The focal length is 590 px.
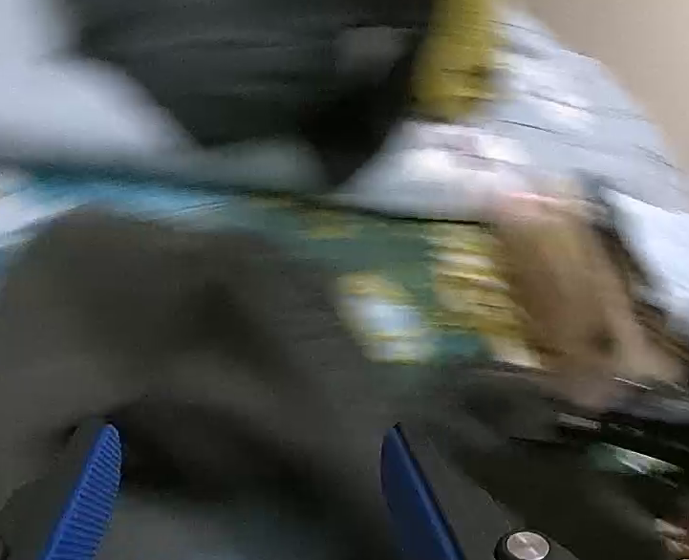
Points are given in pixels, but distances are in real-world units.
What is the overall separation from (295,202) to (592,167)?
51.4cm

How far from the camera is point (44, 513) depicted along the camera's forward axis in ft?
0.258

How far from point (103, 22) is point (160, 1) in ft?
0.230

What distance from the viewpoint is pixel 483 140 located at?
65.3cm

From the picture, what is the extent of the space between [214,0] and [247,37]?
0.072 metres

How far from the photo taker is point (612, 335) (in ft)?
1.709

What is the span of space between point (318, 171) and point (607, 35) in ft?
5.899

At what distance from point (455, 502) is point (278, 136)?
15.53 inches

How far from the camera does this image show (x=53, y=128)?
0.346 metres

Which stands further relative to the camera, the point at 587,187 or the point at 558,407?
the point at 587,187

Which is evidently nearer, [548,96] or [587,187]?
[587,187]

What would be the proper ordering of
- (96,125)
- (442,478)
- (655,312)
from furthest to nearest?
1. (655,312)
2. (96,125)
3. (442,478)

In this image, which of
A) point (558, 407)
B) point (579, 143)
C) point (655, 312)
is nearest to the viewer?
point (558, 407)

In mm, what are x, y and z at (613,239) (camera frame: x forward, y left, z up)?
(549, -272, 39)

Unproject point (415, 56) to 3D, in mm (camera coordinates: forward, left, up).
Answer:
(420, -57, 166)

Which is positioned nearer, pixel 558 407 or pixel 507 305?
pixel 558 407

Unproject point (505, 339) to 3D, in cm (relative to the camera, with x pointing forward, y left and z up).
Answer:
(55.5, -15.7, -5.7)

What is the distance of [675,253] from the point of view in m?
0.543

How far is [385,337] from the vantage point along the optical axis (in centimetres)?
46.2

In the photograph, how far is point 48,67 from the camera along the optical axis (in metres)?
0.361

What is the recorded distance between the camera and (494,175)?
62.8 cm

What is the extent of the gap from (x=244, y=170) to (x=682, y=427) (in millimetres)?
349

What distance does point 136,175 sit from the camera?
15.89 inches
